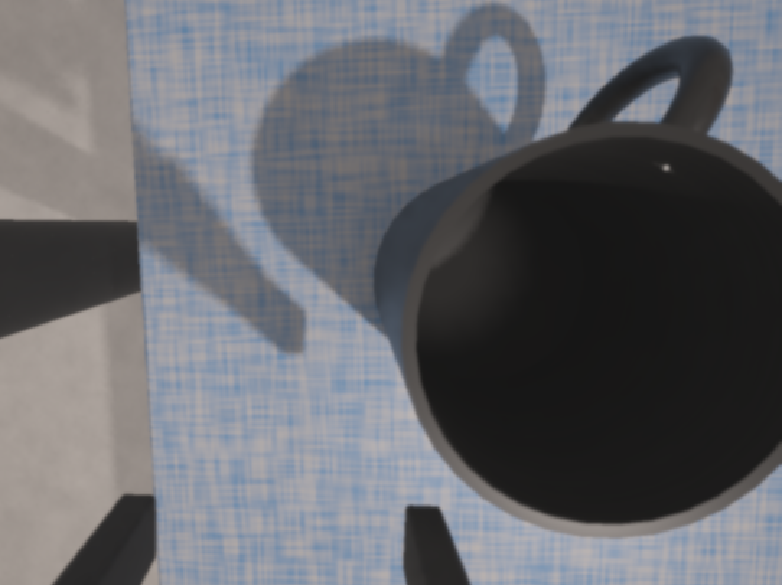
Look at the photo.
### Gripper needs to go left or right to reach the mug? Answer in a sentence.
The answer is right.

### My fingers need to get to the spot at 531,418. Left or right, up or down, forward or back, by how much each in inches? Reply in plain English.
To get to the spot at 531,418: 3.1 in right, 0.6 in up and 1.5 in forward.

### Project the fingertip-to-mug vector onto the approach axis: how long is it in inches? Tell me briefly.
Still 2.6 in.

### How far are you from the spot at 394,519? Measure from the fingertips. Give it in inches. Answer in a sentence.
It measures 4.3 in.

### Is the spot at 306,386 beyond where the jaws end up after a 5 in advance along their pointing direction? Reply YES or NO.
NO

